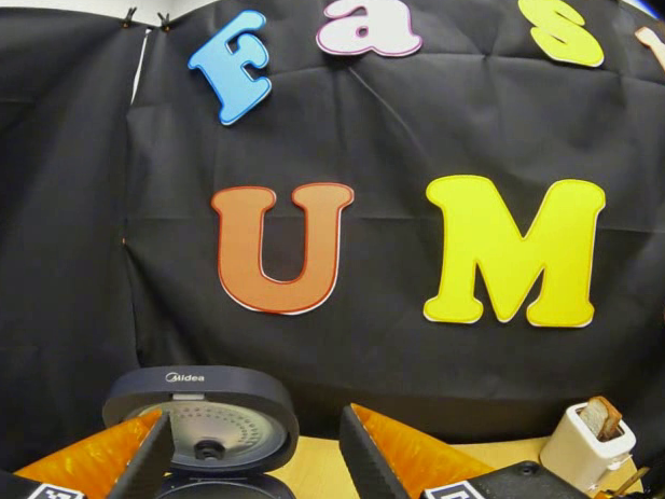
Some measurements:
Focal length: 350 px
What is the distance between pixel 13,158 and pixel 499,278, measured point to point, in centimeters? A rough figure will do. 108 centimeters
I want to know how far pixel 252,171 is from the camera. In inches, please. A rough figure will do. 28 inches
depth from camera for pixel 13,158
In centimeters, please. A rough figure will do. 53 centimeters
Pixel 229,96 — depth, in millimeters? 720 millimeters
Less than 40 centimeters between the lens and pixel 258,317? No
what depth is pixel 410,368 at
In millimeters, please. 585 millimeters
